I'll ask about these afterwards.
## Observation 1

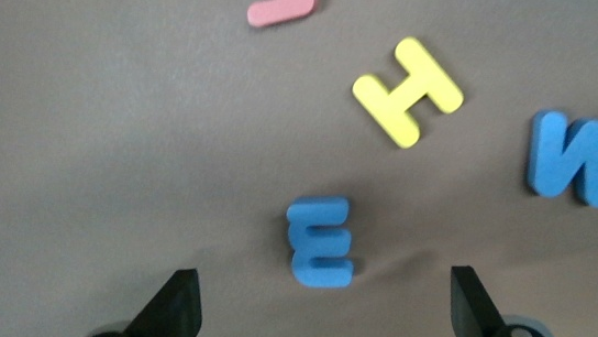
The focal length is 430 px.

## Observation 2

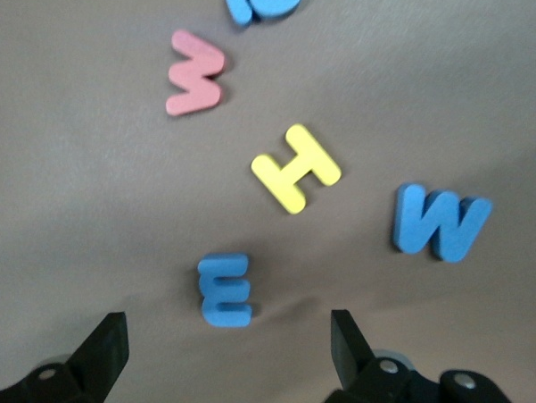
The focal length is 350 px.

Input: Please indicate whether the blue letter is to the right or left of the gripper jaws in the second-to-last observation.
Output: right
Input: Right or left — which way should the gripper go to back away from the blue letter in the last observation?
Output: left
